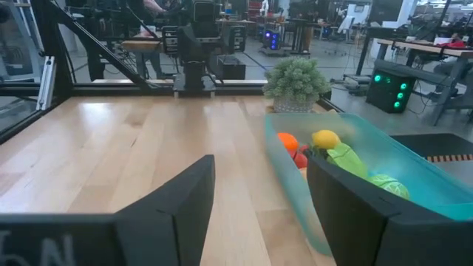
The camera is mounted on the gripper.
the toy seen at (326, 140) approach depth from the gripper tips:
0.31 meters.
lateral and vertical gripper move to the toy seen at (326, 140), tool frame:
Right by 0.16 meters, down by 0.11 meters.
